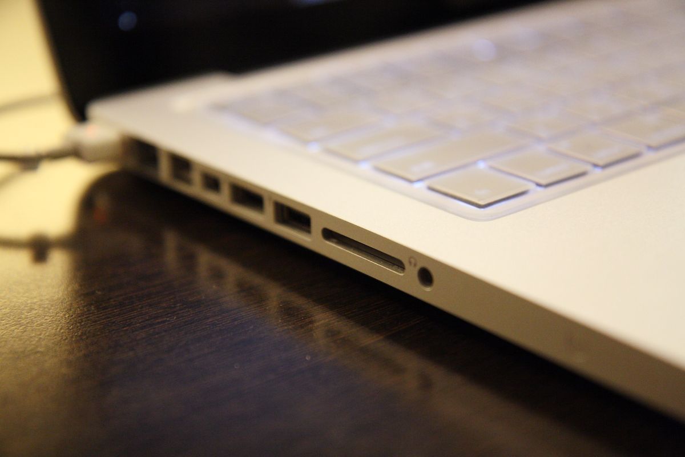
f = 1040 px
Operator: The white cable connector seen at (95, 141) to the keyboard key seen at (449, 155), how far? Tell me briefly.
Robot: About 9.7 centimeters.
